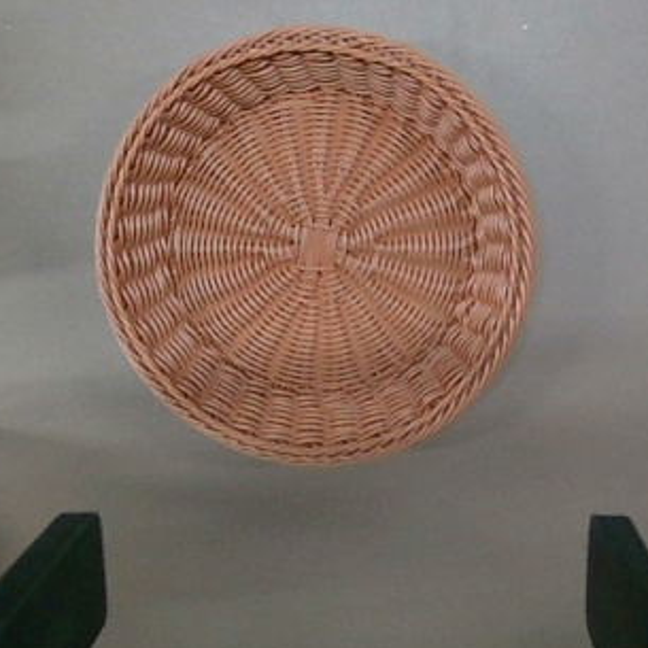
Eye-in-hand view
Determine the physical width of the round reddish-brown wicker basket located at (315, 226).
About 29.4 cm, judging by the image.

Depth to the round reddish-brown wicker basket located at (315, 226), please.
About 59.9 cm.

